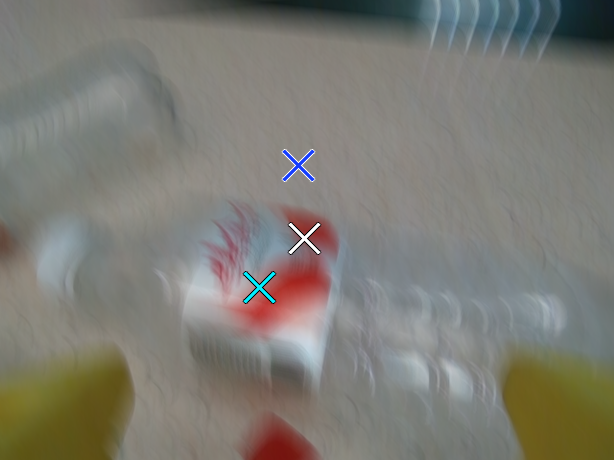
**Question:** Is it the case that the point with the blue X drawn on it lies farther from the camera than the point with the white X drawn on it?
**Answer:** yes

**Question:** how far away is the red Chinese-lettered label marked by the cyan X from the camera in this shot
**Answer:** 12.2 cm

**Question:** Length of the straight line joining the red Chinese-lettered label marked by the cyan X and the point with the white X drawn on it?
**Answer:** 2.5 cm

